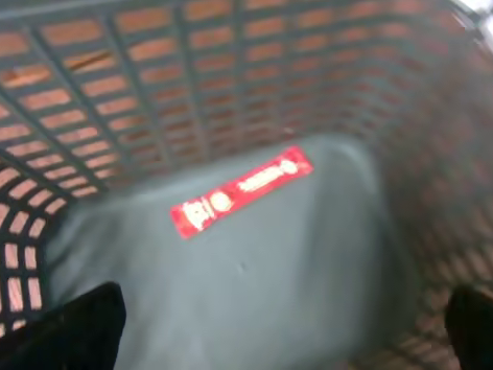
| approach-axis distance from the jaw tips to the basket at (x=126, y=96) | 7.0 inches. |
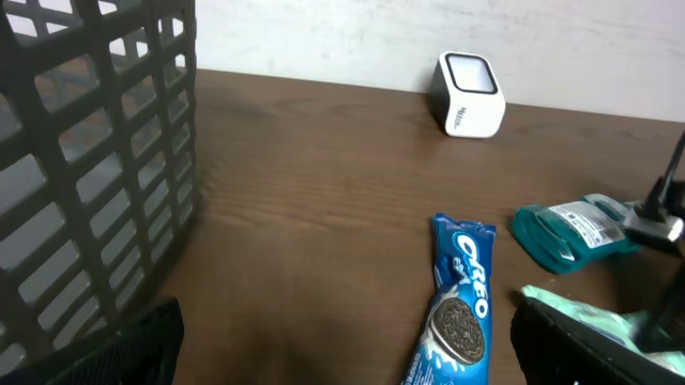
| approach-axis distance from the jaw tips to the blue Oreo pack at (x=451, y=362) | 3.5 inches. |
